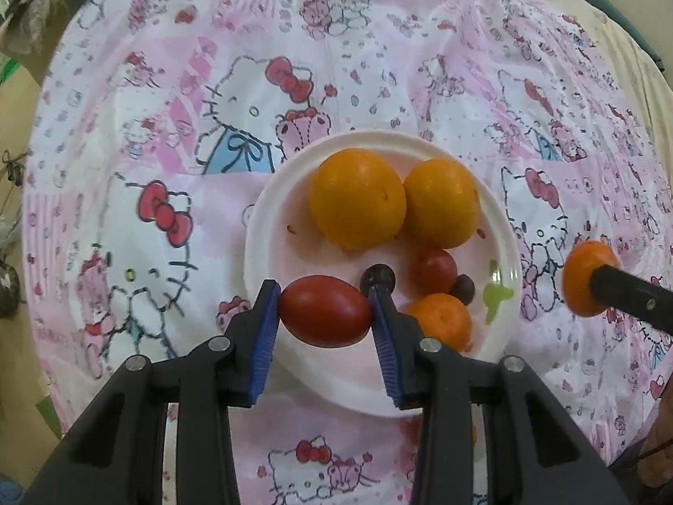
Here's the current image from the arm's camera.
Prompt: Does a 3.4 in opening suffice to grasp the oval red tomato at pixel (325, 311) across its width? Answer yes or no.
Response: yes

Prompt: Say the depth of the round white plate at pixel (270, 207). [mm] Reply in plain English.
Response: Seen from the camera, the round white plate at pixel (270, 207) lies at a depth of 177 mm.

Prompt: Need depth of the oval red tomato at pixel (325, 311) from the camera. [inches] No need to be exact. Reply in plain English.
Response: The oval red tomato at pixel (325, 311) appears at a camera distance of 4 in.

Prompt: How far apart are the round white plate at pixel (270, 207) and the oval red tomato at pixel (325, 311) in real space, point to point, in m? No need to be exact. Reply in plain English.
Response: In the real scene, the round white plate at pixel (270, 207) and the oval red tomato at pixel (325, 311) are separated by 0.09 m, point to point.

